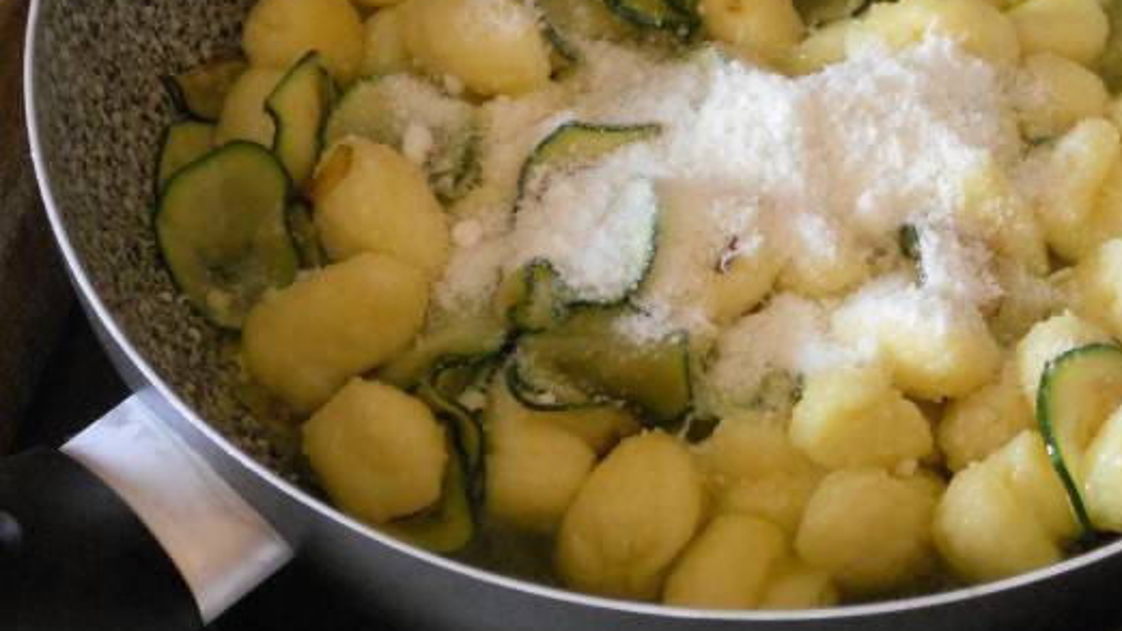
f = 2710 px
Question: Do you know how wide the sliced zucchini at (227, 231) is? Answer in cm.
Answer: 3.3 centimetres

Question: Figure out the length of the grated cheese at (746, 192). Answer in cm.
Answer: 10.3 centimetres

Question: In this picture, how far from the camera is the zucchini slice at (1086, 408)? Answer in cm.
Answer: 46.3 centimetres

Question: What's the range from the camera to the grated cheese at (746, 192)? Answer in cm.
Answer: 49.4 centimetres

